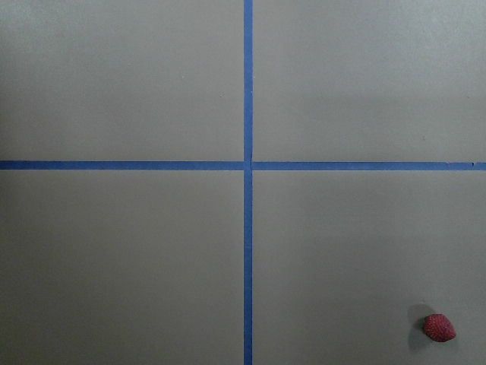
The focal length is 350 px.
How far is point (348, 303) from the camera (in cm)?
40.9
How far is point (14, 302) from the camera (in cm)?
39.5
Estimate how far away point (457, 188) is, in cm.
41.3
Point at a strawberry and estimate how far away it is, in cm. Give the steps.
Location: (437, 327)
Endpoints: (426, 334), (450, 322)
Size in the image = √((450 - 426)² + (334 - 322)²) = 27 px
True size ≈ 2.9 cm
Distance from the camera = focal length × true size / size in the image = 350 × 2.9 / 27 = 37.6 cm
